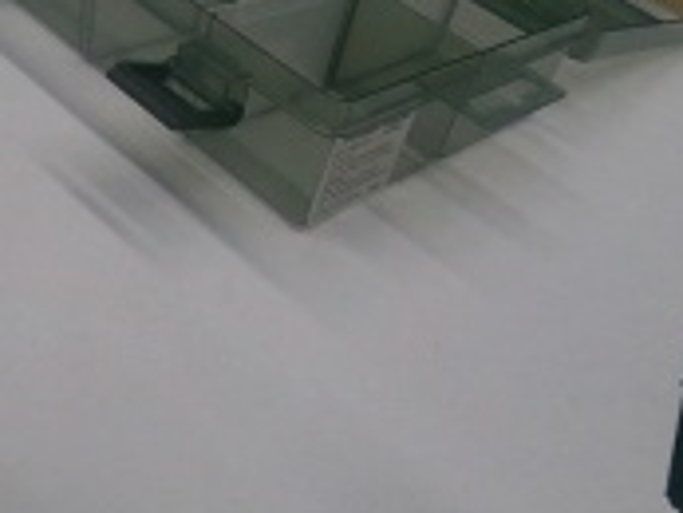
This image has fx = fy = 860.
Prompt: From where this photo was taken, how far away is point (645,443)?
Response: About 21.3cm

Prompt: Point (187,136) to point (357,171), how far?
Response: About 5.2cm

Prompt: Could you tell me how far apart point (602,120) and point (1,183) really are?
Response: About 22.1cm

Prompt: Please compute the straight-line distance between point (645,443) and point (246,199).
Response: About 11.9cm

